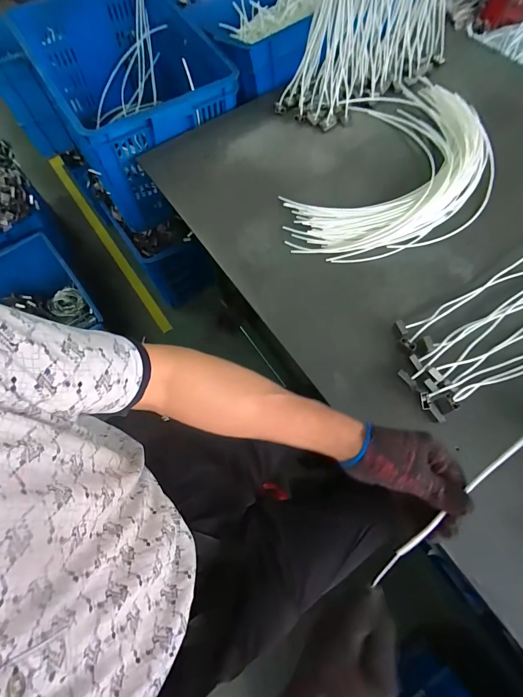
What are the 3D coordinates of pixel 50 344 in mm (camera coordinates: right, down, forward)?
(-163, -3, 263)

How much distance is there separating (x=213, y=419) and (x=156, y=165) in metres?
0.784

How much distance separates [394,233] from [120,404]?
637 millimetres

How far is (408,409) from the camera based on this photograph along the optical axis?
564 millimetres

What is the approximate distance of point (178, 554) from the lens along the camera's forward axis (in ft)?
1.245

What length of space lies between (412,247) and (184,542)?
682 mm

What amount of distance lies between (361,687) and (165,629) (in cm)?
18.3

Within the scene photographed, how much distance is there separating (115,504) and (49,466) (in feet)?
0.273

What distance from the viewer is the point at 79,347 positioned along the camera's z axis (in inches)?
11.19

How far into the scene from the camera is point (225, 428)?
1.309 feet

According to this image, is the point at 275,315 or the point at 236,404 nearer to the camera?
the point at 236,404

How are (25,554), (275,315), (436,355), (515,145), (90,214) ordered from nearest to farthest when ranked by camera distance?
1. (25,554)
2. (436,355)
3. (275,315)
4. (515,145)
5. (90,214)

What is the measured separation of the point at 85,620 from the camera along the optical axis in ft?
0.796

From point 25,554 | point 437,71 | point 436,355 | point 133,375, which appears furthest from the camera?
point 437,71

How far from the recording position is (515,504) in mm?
523

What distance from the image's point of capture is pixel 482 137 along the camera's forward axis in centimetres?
83.4

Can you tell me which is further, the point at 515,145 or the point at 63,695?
the point at 515,145

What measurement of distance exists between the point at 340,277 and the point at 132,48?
124.1 centimetres

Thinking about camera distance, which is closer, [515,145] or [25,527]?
[25,527]

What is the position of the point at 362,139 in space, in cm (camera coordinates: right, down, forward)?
(26.5, -54.7, 88.9)

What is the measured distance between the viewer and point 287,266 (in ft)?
2.387

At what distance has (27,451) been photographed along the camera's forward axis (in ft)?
0.746

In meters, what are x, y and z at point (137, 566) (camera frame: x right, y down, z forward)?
(-0.114, 0.200, 0.312)
